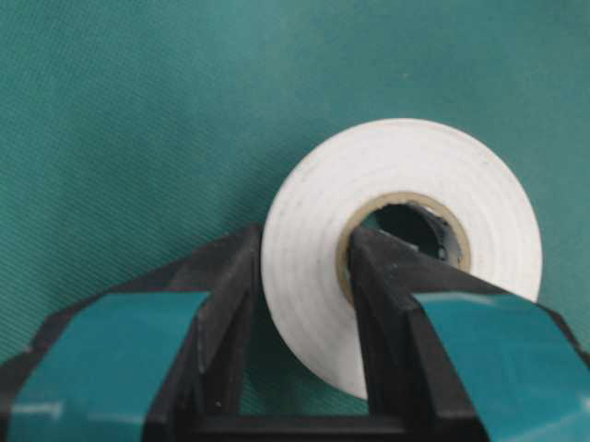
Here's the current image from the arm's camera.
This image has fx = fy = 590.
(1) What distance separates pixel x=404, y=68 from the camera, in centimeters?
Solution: 17.9cm.
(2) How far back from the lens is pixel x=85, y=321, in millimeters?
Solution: 94mm.
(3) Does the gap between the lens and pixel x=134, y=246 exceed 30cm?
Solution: Nope.
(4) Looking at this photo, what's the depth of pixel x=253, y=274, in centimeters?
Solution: 14.9cm.
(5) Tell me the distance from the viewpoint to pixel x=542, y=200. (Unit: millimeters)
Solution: 181mm.
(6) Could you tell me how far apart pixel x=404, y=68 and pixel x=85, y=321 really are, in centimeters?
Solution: 12.5cm.
